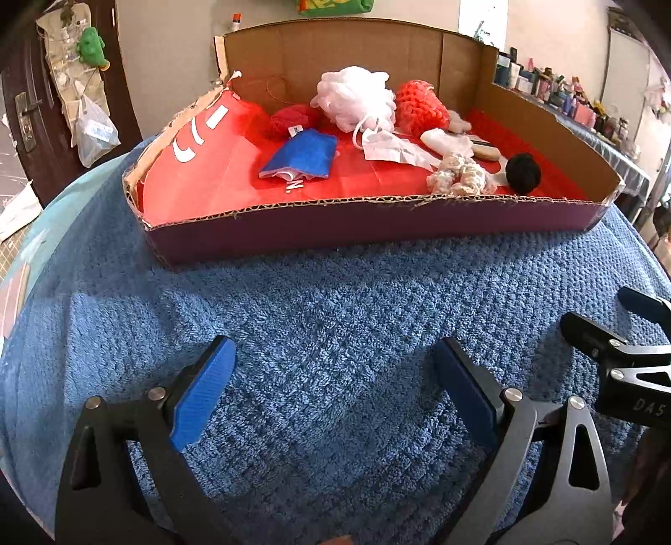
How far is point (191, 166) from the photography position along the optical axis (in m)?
0.157

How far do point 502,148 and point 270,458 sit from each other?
0.358 m

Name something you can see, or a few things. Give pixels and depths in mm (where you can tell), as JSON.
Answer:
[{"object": "shallow cardboard box", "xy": [368, 229], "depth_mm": 123}, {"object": "red net sponge", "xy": [421, 109]}, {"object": "green plush", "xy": [92, 45]}, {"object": "dark door", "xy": [25, 105]}, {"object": "black ball", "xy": [521, 171], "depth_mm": 167}, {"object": "white mesh pouf", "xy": [357, 98]}]

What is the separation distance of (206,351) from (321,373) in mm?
47

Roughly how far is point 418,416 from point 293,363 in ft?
0.183

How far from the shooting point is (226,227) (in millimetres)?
108

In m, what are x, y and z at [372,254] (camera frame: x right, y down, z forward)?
(0.021, -0.007, 0.138)

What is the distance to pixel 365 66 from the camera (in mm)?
250

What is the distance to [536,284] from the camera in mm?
123

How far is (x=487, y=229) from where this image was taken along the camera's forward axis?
0.134 meters

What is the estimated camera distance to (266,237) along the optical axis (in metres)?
0.120

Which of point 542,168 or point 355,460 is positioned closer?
point 355,460

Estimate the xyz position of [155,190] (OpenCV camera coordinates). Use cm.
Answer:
(-9.5, -4.2, 11.1)

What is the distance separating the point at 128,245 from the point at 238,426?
0.504 ft

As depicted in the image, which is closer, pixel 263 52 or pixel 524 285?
pixel 524 285

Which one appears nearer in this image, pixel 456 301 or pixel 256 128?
pixel 456 301

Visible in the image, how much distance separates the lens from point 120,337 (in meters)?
0.102

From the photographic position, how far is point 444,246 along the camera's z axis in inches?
5.54
